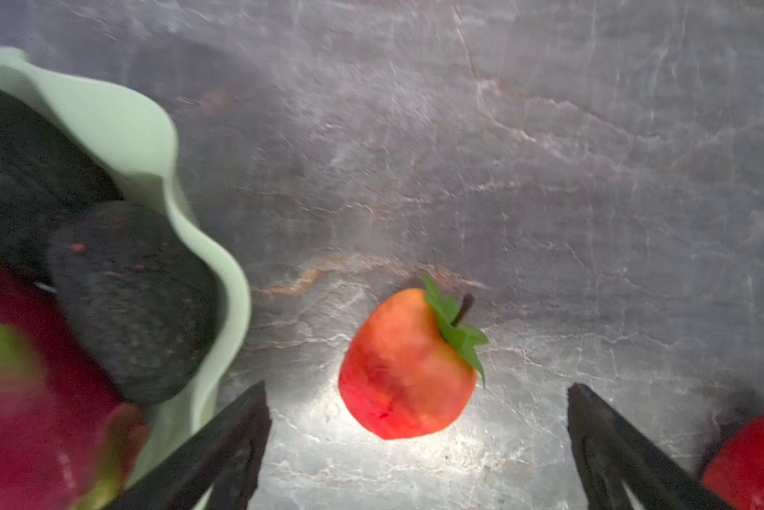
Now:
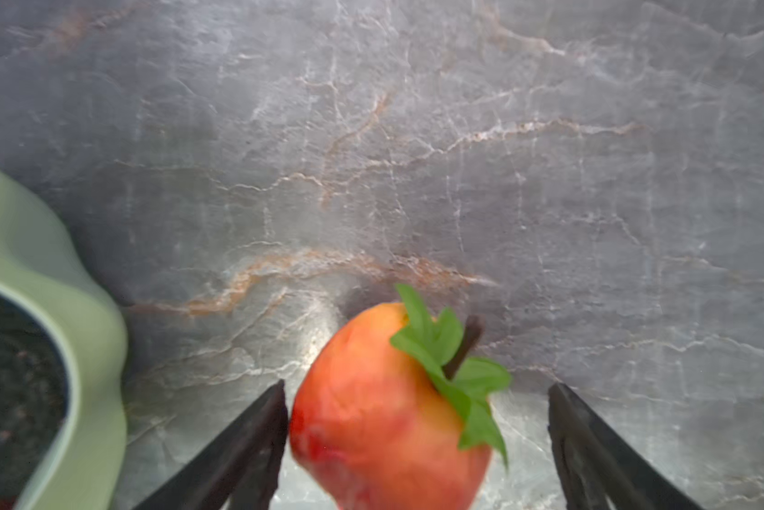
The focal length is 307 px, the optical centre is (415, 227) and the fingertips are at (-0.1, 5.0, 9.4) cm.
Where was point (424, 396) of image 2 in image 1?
[437, 340]
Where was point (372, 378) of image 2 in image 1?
[407, 326]
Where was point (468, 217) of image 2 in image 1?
[469, 239]
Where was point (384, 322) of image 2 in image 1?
[414, 296]
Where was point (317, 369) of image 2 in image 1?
[372, 320]
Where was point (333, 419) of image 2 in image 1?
[383, 347]
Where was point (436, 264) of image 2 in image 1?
[446, 270]
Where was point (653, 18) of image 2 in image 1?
[591, 123]
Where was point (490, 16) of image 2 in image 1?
[489, 114]
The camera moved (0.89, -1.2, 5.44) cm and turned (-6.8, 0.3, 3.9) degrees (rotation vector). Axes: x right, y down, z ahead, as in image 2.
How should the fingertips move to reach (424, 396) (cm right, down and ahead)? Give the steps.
Match in image 1: (437, 340)
Lens distortion: small
Without the rotation = (437, 340) rotated by (6.8, -0.3, -3.9) degrees = (441, 299)
Parallax in y = 299 - 396 = -97 px
Pixels from centre = 299 - 227 = 72 px
Depth = (focal length * move down - pixels from centre * move ahead) / parallax = (307 * (-1.2) - 72 * 5.44) / (-97) = (-368.4 - 391.68) / (-97) = -760.08 / (-97) = 7.8 cm
Right of the camera ~ 0.2 cm
Down from the camera ~ 4.0 cm
From the fingertips = (right, down, depth) - fingertips = (0.2, 4.0, 7.8) - (-0.1, 5.0, 9.4) = (0.3, -1.0, -1.6) cm
Between the fingers? maybe
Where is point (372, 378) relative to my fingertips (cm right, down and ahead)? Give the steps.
Match in image 1: (407, 326)
Lens distortion: small
Without the rotation = (407, 326) rotated by (6.8, -0.3, -3.9) degrees = (411, 287)
Parallax in y = 287 - 378 = -91 px
Pixels from centre = 287 - 227 = 60 px
Depth = (focal length * move down - pixels from centre * move ahead) / parallax = (307 * (-1.2) - 60 * 5.44) / (-91) = (-368.4 - 326.4) / (-91) = -694.8 / (-91) = 7.6 cm
Right of the camera ~ -1.1 cm
Down from the camera ~ 3.5 cm
From the fingertips = (right, down, depth) - fingertips = (-1.1, 3.5, 7.6) - (-0.1, 5.0, 9.4) = (-1.0, -1.5, -1.8) cm
Between the fingers? no
